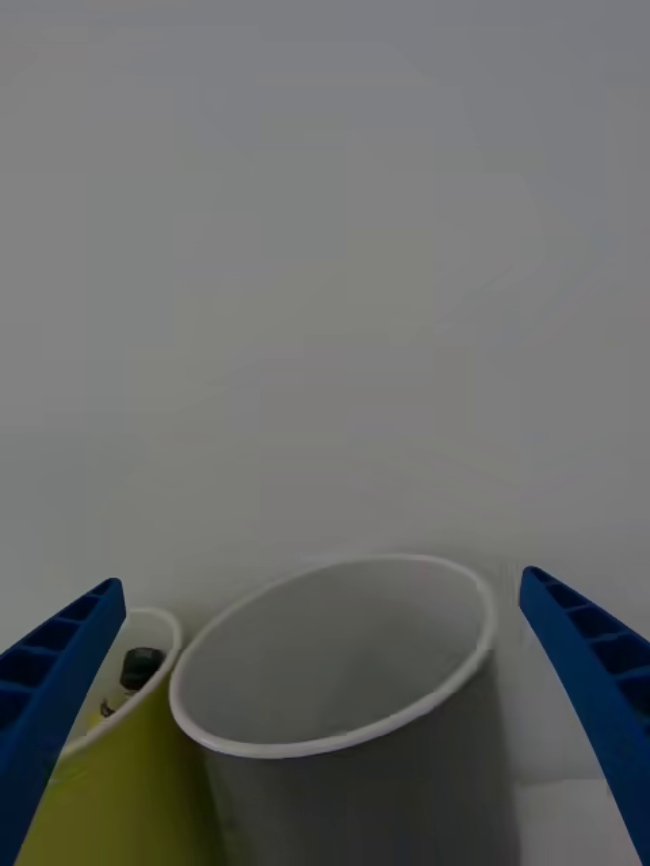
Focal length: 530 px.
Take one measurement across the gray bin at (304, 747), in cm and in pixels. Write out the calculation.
Physical size ≈ 16.3 cm
Opposite edges: (191, 737), (498, 705)
Size in pixels = √((498 - 191)² + (737 - 705)²) = 309 px
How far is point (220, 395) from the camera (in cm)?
39.8
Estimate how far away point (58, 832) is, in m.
0.284
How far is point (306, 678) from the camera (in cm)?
40.4
